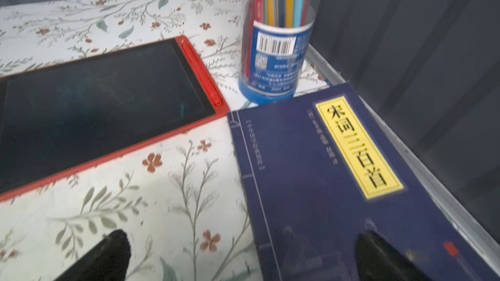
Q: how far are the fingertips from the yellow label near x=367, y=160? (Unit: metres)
Close to 0.138 m.

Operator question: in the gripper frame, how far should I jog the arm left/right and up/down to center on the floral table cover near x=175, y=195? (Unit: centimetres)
The gripper should go 5.6 cm to the left and 4.7 cm down.

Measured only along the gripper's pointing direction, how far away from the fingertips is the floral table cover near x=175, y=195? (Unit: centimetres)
Approximately 7.1 cm.

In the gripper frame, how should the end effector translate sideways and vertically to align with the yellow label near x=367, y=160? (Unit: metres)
To line the gripper up with the yellow label near x=367, y=160 in its own frame, it should move 0.099 m to the right and 0.031 m down.

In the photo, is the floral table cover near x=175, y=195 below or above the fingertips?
In the photo, the floral table cover near x=175, y=195 is above the fingertips.

